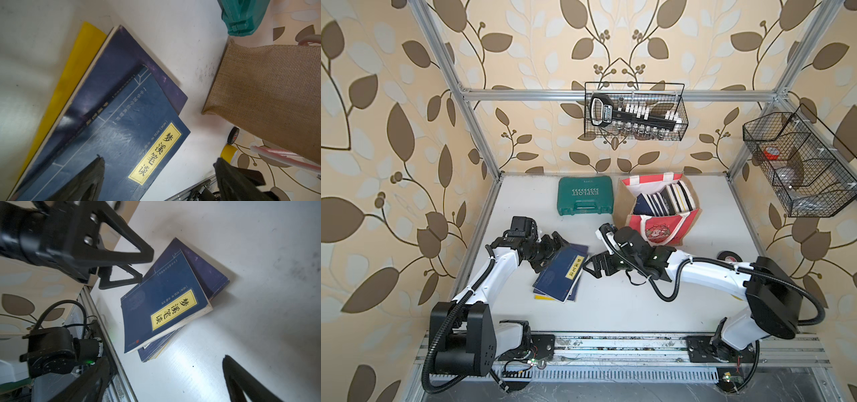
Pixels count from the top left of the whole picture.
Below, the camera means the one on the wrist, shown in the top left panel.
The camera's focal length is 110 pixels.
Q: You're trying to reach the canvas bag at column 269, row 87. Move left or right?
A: right
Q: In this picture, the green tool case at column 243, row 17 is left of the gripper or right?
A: right
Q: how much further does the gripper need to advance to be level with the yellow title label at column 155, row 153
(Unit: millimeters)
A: 51 millimeters
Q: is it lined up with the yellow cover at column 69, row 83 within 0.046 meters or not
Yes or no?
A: no
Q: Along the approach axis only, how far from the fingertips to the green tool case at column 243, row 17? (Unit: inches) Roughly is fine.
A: 7 inches
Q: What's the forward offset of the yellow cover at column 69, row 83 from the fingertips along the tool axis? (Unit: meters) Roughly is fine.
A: 0.04 meters
